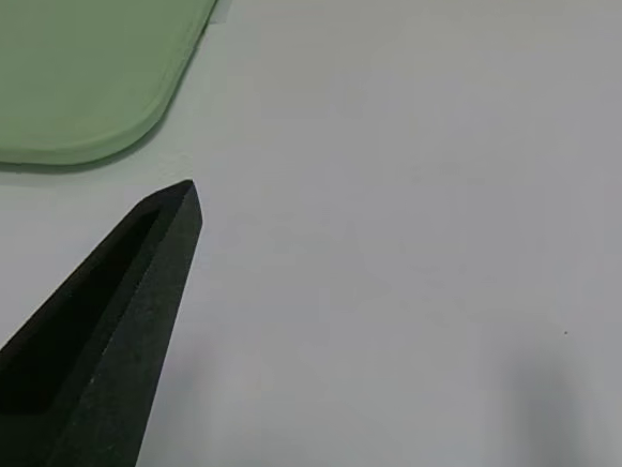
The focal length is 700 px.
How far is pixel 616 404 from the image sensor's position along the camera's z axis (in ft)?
0.60

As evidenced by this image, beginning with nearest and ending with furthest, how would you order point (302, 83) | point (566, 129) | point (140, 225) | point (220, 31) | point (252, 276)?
point (140, 225), point (252, 276), point (566, 129), point (302, 83), point (220, 31)

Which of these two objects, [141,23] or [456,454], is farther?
[141,23]

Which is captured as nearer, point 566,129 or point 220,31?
point 566,129

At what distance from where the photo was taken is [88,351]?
0.294 feet

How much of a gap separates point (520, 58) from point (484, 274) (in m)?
0.13

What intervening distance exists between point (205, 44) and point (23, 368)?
0.25m

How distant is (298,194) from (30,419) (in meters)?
0.17

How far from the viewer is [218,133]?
274mm

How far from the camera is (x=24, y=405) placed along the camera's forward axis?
0.281 feet

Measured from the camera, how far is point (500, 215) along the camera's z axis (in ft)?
0.77

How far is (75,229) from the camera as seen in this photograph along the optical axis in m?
0.24

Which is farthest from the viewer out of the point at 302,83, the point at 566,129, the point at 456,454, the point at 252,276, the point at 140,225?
the point at 302,83

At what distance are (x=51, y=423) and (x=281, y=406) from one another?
11.6 cm

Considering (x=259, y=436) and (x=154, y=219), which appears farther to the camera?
(x=259, y=436)

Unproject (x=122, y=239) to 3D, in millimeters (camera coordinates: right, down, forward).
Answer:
(-28, 1, 110)

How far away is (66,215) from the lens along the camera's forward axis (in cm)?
24.7

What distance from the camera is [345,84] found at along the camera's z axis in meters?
0.29

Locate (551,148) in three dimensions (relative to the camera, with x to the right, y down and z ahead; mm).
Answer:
(92, -32, 256)

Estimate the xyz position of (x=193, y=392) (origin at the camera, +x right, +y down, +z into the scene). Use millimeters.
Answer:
(-31, 44, 196)

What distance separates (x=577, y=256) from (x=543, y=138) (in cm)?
6.0

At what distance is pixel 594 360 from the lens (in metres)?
0.19
